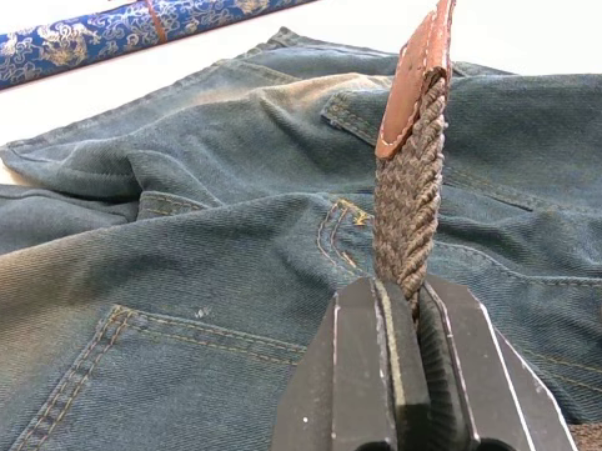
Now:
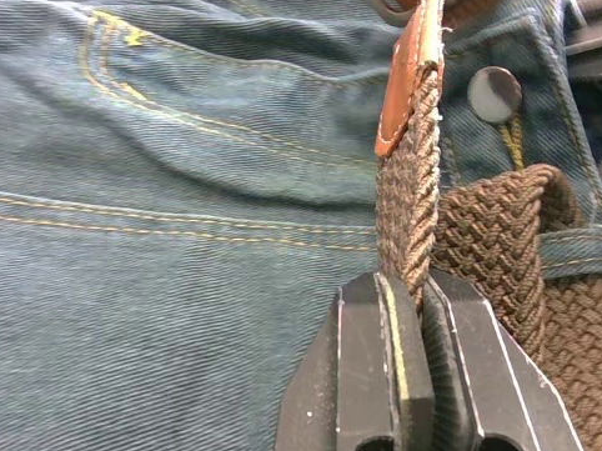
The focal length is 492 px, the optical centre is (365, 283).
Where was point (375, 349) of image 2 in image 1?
moved
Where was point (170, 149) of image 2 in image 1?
hidden
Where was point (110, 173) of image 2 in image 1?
hidden
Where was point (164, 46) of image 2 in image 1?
hidden
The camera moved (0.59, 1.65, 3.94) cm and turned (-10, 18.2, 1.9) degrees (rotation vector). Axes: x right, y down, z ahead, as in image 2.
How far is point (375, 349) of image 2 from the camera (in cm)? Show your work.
Same point in image 1: it moved, so can't triangulate
Estimated depth ~ 6.7 cm
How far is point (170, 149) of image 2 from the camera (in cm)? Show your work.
Same point in image 1: hidden, so can't triangulate
Estimated depth ~ 14.2 cm
